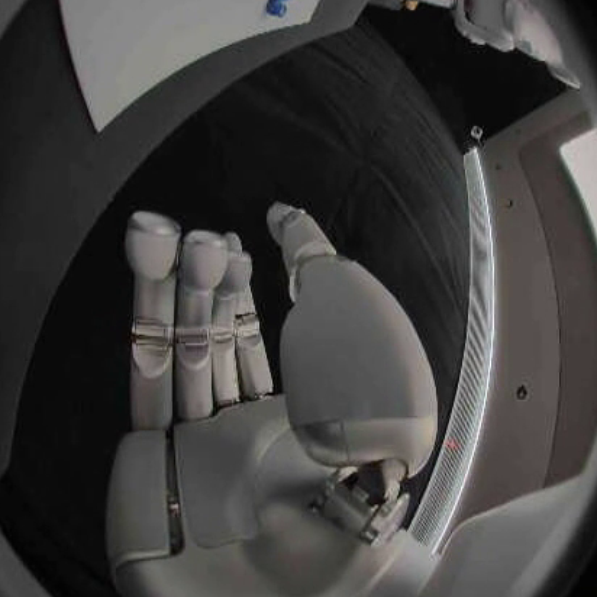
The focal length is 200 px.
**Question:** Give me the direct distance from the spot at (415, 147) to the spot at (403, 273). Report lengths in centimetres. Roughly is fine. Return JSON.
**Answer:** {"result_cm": 102}

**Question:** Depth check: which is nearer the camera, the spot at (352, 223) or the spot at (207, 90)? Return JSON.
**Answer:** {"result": "spot at (207, 90)"}

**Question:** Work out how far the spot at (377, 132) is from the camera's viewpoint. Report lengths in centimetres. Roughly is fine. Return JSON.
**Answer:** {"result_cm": 105}

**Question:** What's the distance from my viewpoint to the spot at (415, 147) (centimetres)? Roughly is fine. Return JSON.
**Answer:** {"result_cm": 129}

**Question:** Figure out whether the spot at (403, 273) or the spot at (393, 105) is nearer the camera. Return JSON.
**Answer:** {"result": "spot at (403, 273)"}

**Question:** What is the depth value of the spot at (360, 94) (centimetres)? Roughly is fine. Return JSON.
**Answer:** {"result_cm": 103}

